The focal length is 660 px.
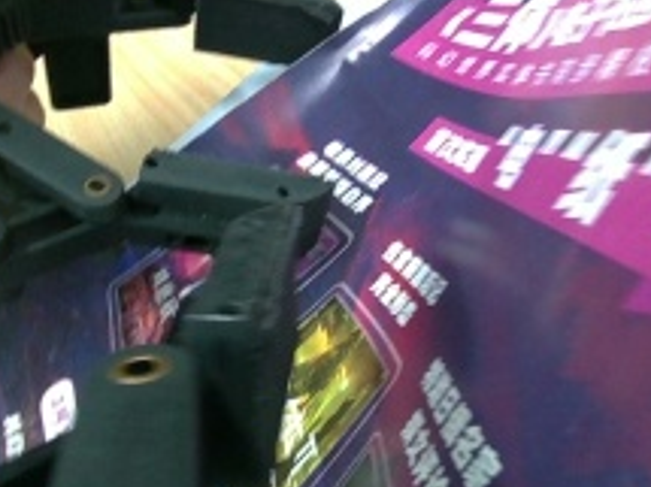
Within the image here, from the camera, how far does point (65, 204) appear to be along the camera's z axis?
0.418ft

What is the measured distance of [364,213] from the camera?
14.0 cm

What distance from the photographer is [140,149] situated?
10.08 inches

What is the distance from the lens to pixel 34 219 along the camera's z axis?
0.409 feet

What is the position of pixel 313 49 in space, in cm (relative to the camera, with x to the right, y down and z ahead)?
(-0.3, -5.6, 18.6)

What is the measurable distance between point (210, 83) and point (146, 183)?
0.445 feet

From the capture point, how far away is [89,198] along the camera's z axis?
0.415ft

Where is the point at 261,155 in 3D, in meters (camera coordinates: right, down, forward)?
(-0.016, -0.023, 0.174)

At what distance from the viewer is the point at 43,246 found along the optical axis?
12.6 cm

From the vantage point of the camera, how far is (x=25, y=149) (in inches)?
5.10

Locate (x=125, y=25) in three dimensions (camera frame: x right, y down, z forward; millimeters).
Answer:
(-53, -58, 176)

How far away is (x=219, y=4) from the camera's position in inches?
7.03

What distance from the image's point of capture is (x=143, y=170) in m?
0.132
